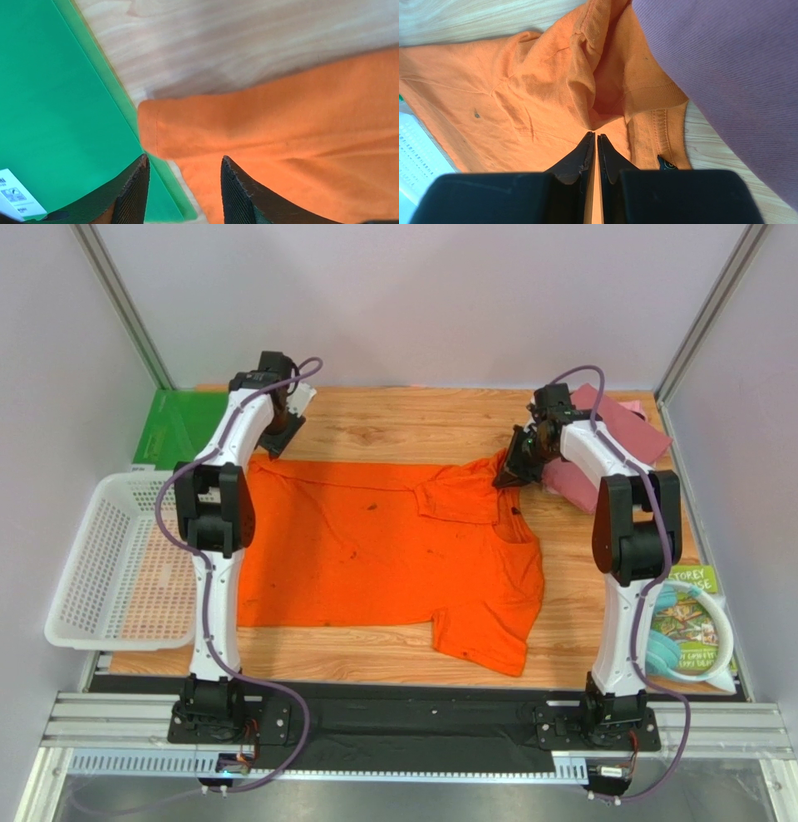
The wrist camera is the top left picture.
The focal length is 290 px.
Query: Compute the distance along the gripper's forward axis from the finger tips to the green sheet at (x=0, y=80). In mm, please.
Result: 98
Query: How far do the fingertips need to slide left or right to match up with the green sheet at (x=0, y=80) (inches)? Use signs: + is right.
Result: -6.2
